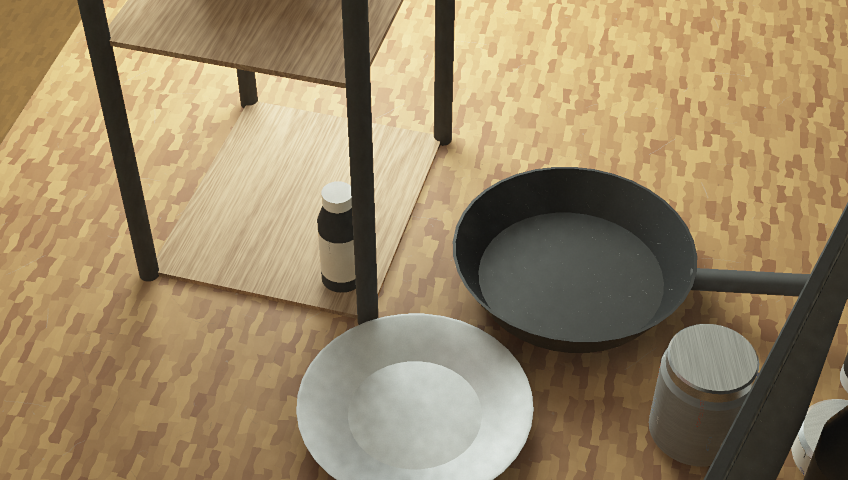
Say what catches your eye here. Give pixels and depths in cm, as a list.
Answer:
- bottle [336,238]: 122.9 cm
- jar [701,391]: 107.4 cm

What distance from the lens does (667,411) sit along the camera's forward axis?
1115 millimetres

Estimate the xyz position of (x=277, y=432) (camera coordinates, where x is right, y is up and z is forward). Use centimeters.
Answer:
(-13.3, -17.4, 117.1)

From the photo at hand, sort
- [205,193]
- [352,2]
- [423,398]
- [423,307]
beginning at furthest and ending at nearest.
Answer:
1. [205,193]
2. [423,307]
3. [423,398]
4. [352,2]

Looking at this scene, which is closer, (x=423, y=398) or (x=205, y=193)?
(x=423, y=398)

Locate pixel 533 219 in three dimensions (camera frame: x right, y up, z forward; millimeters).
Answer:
(115, 22, 1359)

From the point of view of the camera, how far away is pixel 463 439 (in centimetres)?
116.2

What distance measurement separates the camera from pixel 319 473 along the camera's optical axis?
44.90 inches

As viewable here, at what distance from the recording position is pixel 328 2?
1.138 metres

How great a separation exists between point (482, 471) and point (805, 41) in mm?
764

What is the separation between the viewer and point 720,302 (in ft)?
4.212

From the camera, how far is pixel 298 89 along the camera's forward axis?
4.975 ft

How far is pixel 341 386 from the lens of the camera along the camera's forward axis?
119.7 centimetres

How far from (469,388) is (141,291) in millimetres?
347

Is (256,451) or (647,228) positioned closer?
(256,451)

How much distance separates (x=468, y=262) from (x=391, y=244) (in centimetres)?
9.0

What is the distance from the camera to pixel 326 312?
127.3 centimetres

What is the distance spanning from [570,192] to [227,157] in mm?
378
